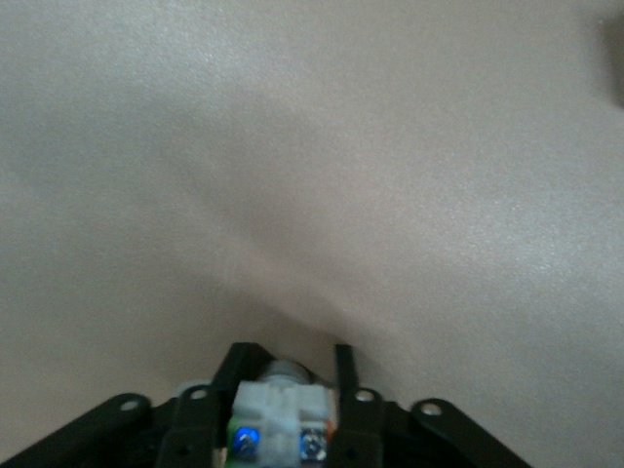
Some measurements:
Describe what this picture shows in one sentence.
Two black gripper fingers reach in from the bottom edge with a small whitish part with two blue spots between them, in front of a plain, shiny greyish-beige surface.
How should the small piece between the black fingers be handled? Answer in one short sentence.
Grip it gently from both sides and avoid squeezing it too hard.
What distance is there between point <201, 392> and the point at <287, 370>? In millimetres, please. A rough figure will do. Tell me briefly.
Approximately 36 mm.
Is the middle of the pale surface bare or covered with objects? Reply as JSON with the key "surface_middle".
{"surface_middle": "bare"}
